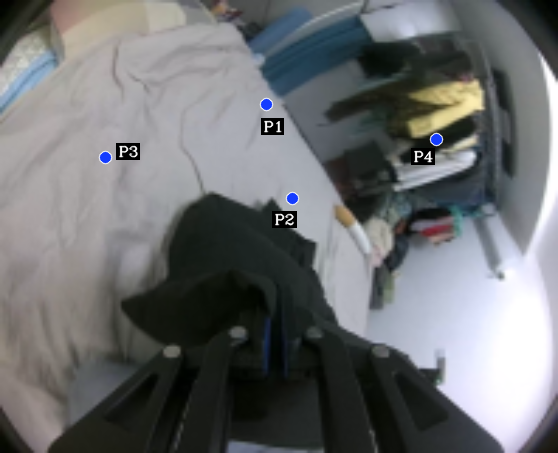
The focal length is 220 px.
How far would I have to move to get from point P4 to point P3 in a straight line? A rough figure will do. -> roughly 1608 millimetres
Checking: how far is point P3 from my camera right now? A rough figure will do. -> The camera is 248 millimetres from point P3.
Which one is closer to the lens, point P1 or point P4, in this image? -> Point P1 is the nearer one.
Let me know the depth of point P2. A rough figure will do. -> Roughly 736 millimetres.
